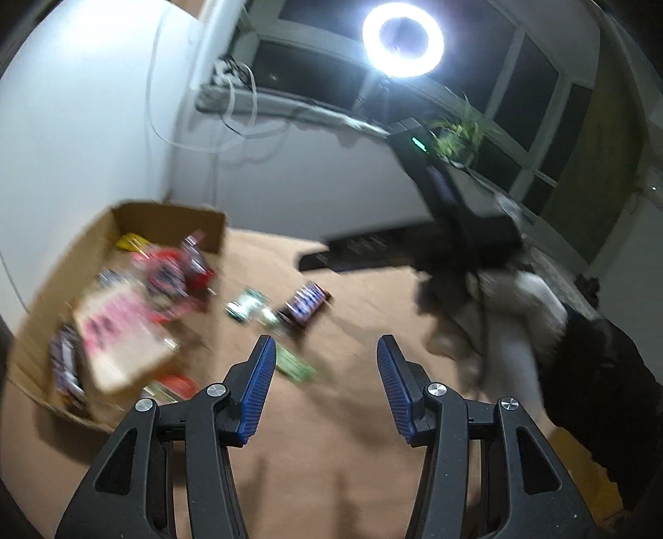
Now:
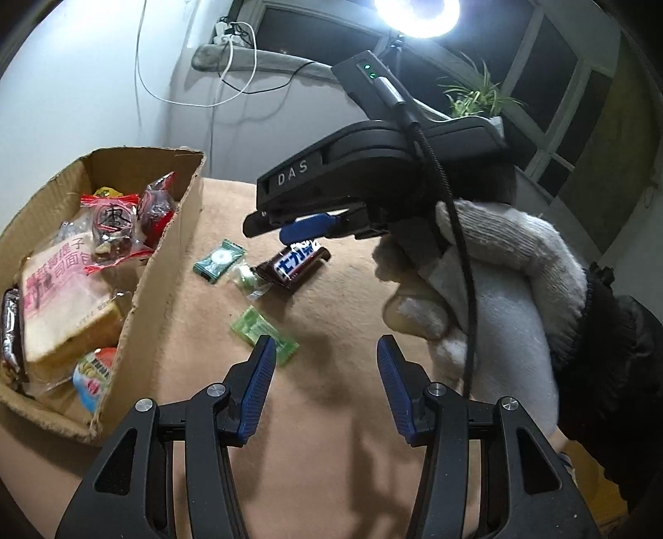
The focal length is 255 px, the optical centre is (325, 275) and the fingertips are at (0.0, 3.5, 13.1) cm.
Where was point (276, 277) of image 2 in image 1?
[293, 318]
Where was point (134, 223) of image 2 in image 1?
[180, 277]
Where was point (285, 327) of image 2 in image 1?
[303, 356]
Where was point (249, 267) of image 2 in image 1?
[270, 310]
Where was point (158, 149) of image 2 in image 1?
[186, 208]
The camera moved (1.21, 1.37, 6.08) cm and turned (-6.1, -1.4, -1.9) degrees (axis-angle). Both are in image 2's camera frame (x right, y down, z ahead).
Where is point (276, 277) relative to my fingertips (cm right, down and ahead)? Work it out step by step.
In image 1: (293, 318)
Lens distortion: small
Corrected for the turn = (293, 318) rotated by (6.1, 1.4, 1.9) degrees = (299, 289)
Shift in x = 299 - 276 = 23 px
Pixels from centre = 299 - 325 = -26 px
Depth = (focal length * move right - pixels from centre * move ahead) / shift = (255 * 1.21 - (-26) * 6.08) / 23 = (308.55 - (-158.08)) / 23 = 466.63 / 23 = 20.3 cm
Right of the camera = (x - centre x) * depth / focal length = (276 - 325) * 20.3 / 255 = -3.9 cm
Down from the camera = (y - centre y) * depth / focal length = (277 - 275) * 20.3 / 255 = 0.2 cm
From the fingertips = (right, down, depth) - fingertips = (-3.9, 0.2, 20.3) - (0.0, 3.5, 13.1) = (-3.9, -3.3, 7.2) cm
Would the fingertips close on that exact spot? no
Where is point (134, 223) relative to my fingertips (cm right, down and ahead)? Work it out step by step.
In image 1: (180, 277)
Lens distortion: too large to triangulate
Estimated depth ≈ 14.4 cm
Right of the camera ≈ -13.9 cm
Down from the camera ≈ -3.8 cm
From the fingertips = (right, down, depth) - fingertips = (-13.9, -3.8, 14.4) - (0.0, 3.5, 13.1) = (-13.9, -7.3, 1.3) cm
Would the fingertips close on that exact spot? no
